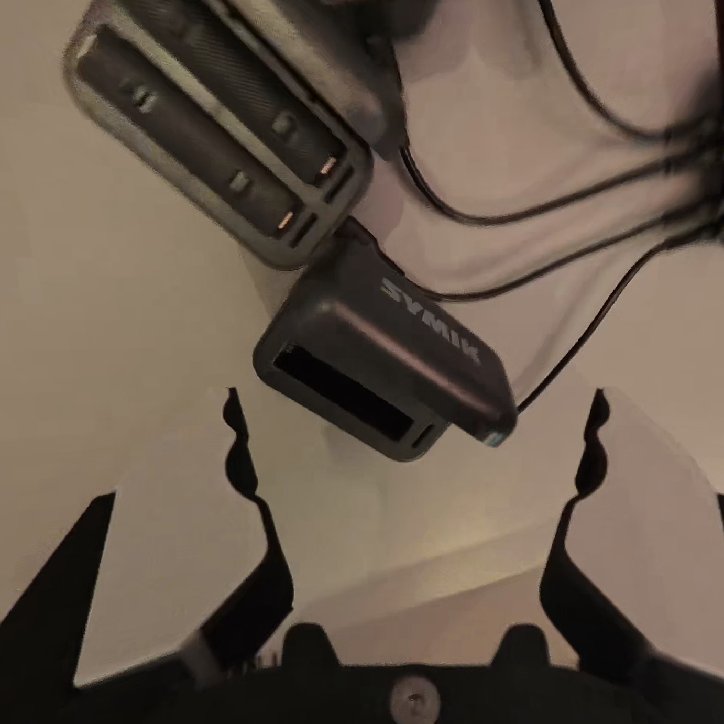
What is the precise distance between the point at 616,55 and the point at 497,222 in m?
0.07

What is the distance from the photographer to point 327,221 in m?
0.14

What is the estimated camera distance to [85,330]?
200mm

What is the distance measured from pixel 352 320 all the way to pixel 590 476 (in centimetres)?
7.4

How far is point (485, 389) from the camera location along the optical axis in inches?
5.20

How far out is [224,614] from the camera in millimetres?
62

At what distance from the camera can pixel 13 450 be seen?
0.713ft

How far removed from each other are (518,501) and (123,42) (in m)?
0.25

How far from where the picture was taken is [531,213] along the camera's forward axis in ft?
0.59

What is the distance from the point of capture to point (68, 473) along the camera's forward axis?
22.2 cm

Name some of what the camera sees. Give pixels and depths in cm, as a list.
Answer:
- larger charger (217, 122): 12.9 cm
- small dark charger (402, 339): 12.6 cm

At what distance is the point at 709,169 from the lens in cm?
17.7

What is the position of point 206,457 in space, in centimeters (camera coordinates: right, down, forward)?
(-3.3, 2.2, 9.6)

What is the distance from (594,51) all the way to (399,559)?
0.853 feet

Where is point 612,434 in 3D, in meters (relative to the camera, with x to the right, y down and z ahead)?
(0.059, 0.017, 0.091)
